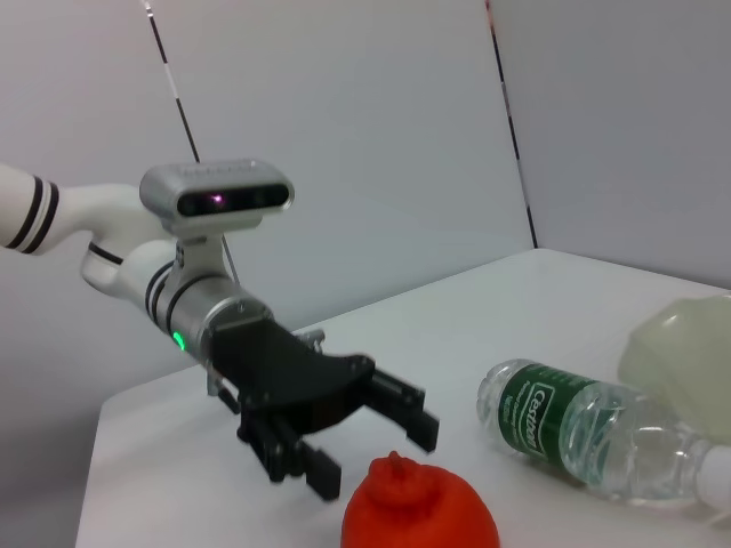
Please tell me the depth of the surface at [299, 482] as seen from the camera. Round it. Answer: ~51 centimeters
What's the straight distance from the surface at [260, 114] over to the surface at [246, 143]? Round it. Answer: ~4 centimeters
The surface at [430, 185] is how far from the camera? Round it. Answer: ~91 centimeters
Okay, the surface at [246, 143] versus the surface at [198, 501]: which one's closer to the camera? Answer: The surface at [198, 501]
